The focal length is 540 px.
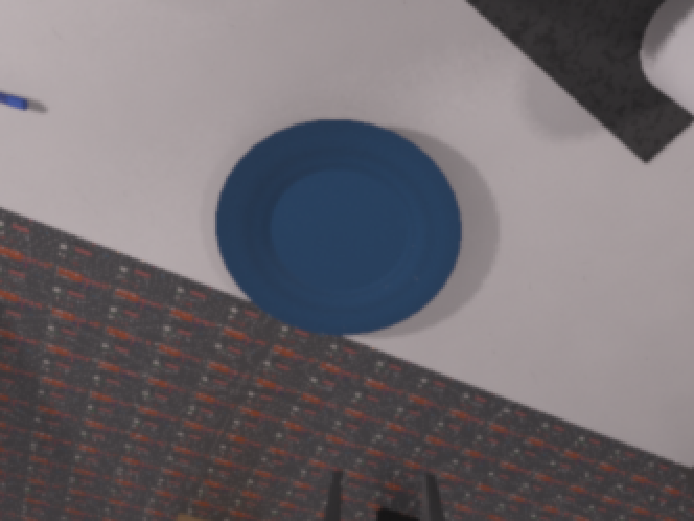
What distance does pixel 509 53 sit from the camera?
0.362m

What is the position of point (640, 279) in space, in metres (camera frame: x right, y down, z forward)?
(0.245, 0.018, 0.450)

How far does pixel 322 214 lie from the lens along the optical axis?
1.392 feet

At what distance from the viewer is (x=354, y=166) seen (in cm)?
40.0

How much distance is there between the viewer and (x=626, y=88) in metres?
0.369

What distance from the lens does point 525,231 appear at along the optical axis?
0.430 meters

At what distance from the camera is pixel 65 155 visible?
0.411 m

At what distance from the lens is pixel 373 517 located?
79.62 inches

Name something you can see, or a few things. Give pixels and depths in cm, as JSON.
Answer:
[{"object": "plate", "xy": [337, 227], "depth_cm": 43.0}]

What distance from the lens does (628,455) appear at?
5.767 ft
